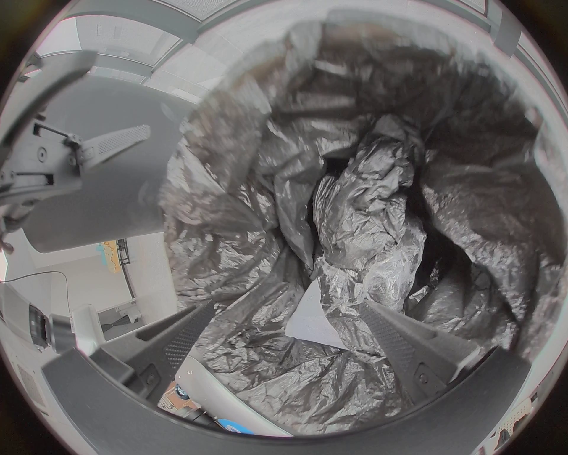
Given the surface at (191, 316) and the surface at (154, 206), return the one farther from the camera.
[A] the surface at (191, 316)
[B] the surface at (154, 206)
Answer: B
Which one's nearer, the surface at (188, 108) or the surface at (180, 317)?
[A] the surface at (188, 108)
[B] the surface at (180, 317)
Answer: B
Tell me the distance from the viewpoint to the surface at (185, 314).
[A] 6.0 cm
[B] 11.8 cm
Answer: A
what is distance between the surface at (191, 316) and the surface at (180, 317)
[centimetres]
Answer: 0.5 cm
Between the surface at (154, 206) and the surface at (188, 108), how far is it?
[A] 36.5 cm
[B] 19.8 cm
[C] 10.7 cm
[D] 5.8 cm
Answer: B
